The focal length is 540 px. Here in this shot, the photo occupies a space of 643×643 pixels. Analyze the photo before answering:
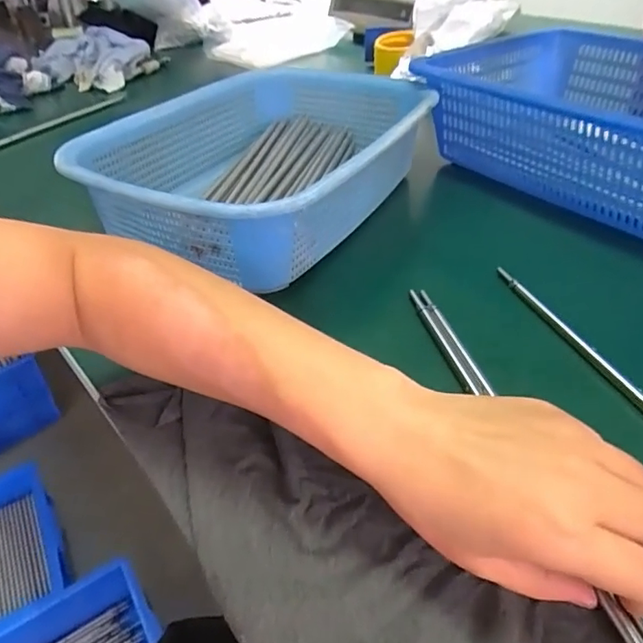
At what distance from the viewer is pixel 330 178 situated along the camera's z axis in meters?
0.381

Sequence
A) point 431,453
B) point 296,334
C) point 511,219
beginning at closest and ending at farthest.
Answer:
point 431,453
point 296,334
point 511,219

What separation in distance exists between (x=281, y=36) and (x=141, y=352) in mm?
919

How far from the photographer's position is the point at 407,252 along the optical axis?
685 millimetres

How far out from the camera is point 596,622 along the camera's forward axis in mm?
233

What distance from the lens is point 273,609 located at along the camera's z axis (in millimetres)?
238

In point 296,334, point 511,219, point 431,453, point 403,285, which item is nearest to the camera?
point 431,453

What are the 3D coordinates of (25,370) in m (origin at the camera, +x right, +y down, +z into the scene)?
(-0.617, 0.101, 1.112)

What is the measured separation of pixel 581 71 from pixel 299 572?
2.097 feet

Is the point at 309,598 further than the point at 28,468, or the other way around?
the point at 28,468

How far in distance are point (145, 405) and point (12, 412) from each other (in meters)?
0.991

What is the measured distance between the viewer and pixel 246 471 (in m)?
0.293

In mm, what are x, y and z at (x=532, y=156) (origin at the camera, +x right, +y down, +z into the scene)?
(208, -163, 526)

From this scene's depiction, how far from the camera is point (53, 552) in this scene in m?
0.922

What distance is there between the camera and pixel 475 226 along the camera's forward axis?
594 mm

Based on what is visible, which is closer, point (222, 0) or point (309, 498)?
point (309, 498)

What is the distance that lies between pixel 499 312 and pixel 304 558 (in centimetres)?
40.8

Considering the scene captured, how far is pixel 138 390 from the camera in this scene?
1.119 ft

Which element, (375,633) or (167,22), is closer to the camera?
(375,633)

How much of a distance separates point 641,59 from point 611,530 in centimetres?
57.4

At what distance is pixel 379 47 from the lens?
0.852m

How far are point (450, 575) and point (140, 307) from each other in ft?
0.626

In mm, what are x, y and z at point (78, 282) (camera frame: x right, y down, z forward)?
(-120, -19, 261)
